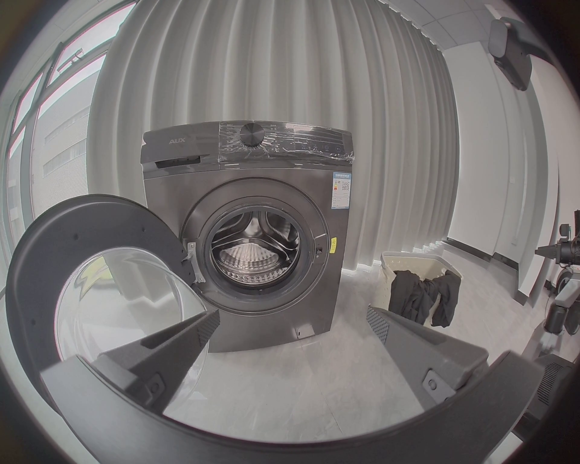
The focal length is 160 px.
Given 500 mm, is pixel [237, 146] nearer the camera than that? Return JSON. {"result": true}
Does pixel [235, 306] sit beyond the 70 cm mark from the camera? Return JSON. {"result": false}
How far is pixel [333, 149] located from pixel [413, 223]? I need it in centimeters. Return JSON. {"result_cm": 143.3}
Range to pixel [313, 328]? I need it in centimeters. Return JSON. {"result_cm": 62.0}
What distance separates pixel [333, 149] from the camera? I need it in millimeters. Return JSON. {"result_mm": 399}
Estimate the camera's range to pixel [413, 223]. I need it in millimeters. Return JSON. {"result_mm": 1302}
